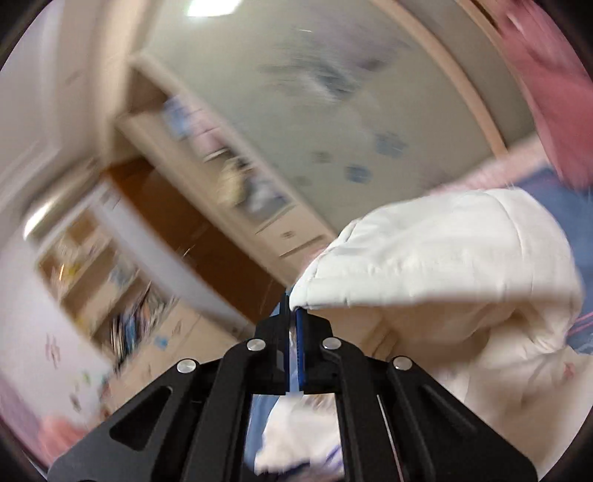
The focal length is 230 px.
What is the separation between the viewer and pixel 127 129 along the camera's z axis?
1113 millimetres

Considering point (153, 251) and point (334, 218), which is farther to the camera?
point (153, 251)

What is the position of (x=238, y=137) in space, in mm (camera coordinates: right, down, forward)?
(-223, -426, 841)

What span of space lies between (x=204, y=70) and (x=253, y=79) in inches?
9.21

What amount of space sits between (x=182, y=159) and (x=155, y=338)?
118.8 centimetres

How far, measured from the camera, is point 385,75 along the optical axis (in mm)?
488

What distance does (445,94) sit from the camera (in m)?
0.440

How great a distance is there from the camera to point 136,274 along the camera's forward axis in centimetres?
160.6

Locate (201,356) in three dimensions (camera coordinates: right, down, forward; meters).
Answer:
(-0.641, 0.795, 1.359)

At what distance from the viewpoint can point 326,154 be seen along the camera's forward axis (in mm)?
763

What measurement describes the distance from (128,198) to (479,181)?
7.006 ft

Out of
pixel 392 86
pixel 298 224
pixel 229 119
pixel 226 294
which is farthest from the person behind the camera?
pixel 226 294

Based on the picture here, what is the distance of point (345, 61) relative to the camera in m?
0.504

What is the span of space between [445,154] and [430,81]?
0.785 ft

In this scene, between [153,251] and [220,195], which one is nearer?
[220,195]

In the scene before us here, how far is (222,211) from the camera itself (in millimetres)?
1298

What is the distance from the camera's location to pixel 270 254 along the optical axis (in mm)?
1397

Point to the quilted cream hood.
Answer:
(445, 252)
